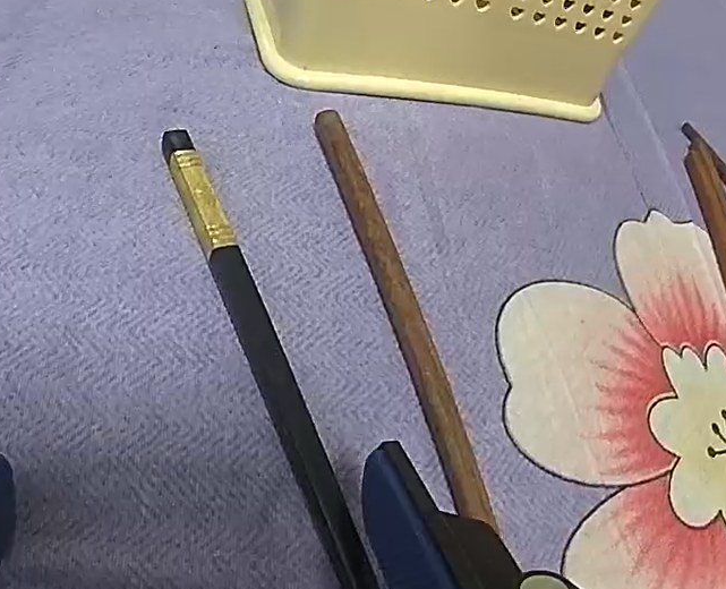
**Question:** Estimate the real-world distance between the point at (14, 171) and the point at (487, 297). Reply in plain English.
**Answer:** The distance from the point at (14, 171) to the point at (487, 297) is 125 millimeters.

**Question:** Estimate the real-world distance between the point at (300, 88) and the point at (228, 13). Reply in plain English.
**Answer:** The distance from the point at (300, 88) to the point at (228, 13) is 44 millimeters.

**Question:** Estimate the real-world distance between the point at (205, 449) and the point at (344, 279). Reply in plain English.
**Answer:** The distance from the point at (205, 449) to the point at (344, 279) is 56 millimeters.

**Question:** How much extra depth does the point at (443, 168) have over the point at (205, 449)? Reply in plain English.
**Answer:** Subtracting the depth of the point at (205, 449) from that of the point at (443, 168) gives 75 millimeters.

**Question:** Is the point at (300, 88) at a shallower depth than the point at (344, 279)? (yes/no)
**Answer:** no

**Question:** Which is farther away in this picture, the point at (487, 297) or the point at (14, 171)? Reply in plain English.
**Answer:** Of the pair the point at (487, 297) and the point at (14, 171), the one farther out is the point at (487, 297).

